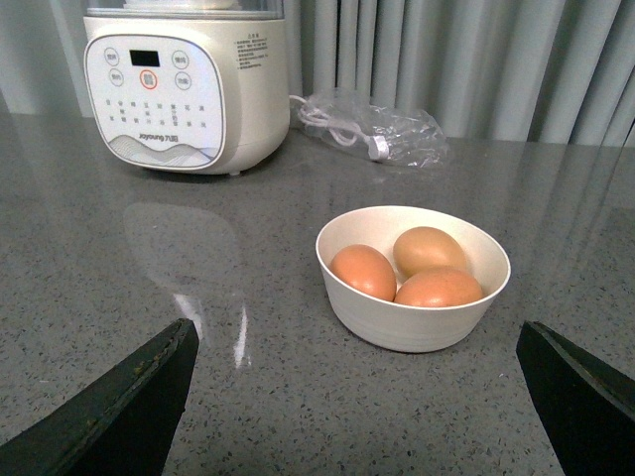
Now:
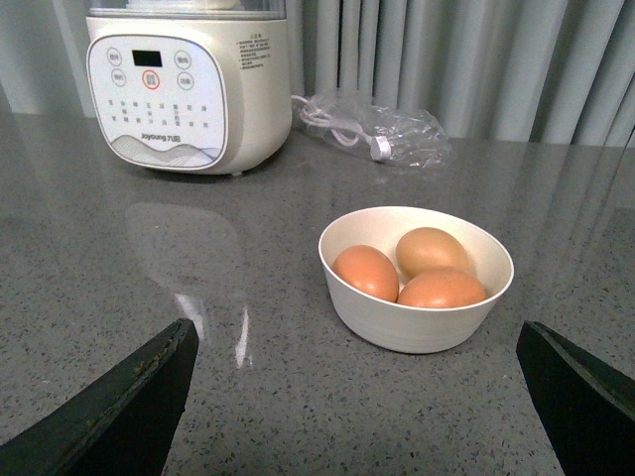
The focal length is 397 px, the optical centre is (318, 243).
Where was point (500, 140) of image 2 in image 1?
[498, 139]
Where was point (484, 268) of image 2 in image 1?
[481, 267]
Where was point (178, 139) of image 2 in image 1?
[176, 139]
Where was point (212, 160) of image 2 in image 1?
[210, 159]
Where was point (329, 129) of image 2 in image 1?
[328, 129]
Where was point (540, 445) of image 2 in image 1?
[536, 443]
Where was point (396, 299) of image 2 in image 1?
[393, 299]
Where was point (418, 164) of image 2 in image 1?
[416, 163]
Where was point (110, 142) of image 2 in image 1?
[108, 142]
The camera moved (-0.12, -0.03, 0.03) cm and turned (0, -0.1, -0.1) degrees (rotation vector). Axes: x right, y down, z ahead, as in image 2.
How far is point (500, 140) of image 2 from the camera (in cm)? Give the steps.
Same point in image 1: (498, 139)
Lens distortion: small
Without the rotation = (498, 139) rotated by (0, 0.1, 0.1) degrees = (499, 139)
Shift in x = 499 − 500 = -1 px, too small to triangulate
Estimated depth ≈ 64.0 cm
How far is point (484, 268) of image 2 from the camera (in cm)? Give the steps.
Same point in image 1: (481, 267)
Lens distortion: small
Without the rotation = (481, 267) rotated by (0, 0.1, 0.1) degrees = (482, 267)
Shift in x = 482 − 484 = -2 px, too small to triangulate
Estimated depth ≈ 26.0 cm
